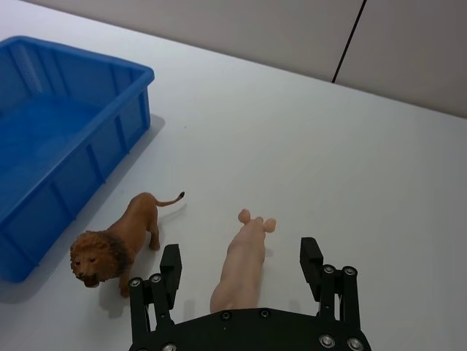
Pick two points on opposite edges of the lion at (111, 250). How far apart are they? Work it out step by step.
Real size ≈ 8.1 cm
Edges: (88, 287), (149, 193)
Size in pixels = √((149 − 88)² + (287 − 193)²) = 112 px
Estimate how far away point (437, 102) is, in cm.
46.6
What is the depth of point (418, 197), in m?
0.330
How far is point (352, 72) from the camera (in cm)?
48.0
